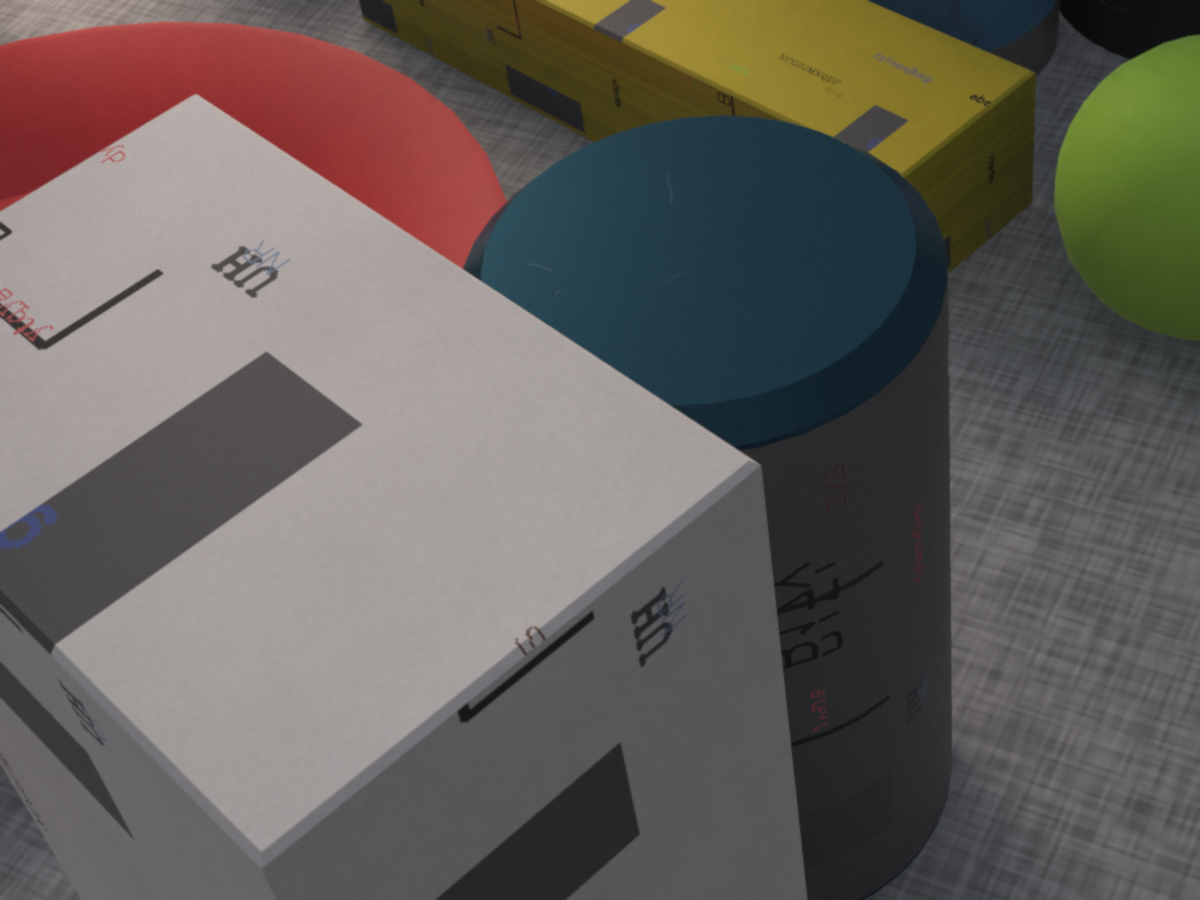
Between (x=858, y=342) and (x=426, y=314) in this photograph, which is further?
(x=858, y=342)

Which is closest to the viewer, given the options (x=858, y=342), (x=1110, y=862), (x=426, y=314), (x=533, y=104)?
(x=426, y=314)

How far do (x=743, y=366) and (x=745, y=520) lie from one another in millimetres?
57

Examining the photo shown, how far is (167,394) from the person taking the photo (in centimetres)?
21.2

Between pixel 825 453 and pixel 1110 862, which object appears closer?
pixel 825 453

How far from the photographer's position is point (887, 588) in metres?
0.28

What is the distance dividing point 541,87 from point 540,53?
0.01m

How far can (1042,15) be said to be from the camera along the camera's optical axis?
471mm

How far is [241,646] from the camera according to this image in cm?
18.7

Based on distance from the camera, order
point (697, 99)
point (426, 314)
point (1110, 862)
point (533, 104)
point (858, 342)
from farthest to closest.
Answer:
point (533, 104) → point (697, 99) → point (1110, 862) → point (858, 342) → point (426, 314)

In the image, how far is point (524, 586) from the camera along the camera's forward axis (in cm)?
18.7

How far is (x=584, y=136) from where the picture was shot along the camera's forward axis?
487 millimetres

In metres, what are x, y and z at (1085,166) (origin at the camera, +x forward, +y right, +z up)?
(0.392, 0.094, 0.055)

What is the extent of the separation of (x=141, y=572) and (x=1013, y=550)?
0.739ft

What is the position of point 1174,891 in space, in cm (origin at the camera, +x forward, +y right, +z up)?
(33.0, 9.4, -7.2)

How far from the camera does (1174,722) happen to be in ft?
1.16

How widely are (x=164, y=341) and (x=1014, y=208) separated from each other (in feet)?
0.88

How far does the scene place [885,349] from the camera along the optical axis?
0.25m

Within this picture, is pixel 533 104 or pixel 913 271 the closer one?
pixel 913 271

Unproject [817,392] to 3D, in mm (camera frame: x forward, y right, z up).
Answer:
(250, 27, 7)

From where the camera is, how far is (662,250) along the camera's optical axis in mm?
269

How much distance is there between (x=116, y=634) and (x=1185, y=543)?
24.5 centimetres

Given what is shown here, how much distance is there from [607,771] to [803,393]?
6.6cm
